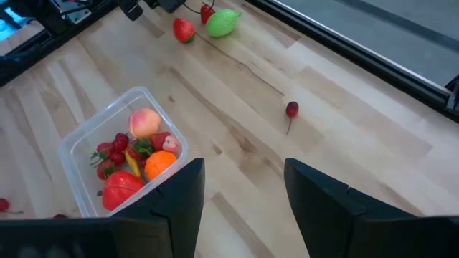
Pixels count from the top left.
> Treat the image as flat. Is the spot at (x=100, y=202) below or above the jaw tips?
Below
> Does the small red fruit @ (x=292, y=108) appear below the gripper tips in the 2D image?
No
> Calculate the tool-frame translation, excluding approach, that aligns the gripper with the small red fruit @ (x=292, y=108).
Right: 9.0 centimetres, down: 4.6 centimetres
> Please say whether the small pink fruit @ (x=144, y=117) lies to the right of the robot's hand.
No
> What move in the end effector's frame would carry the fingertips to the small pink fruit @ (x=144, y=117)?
Left: 15.0 centimetres, down: 6.3 centimetres, forward: 27.1 centimetres
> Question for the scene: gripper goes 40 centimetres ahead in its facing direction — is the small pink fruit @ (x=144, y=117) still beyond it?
No
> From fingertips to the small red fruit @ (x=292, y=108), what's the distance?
28.3 centimetres
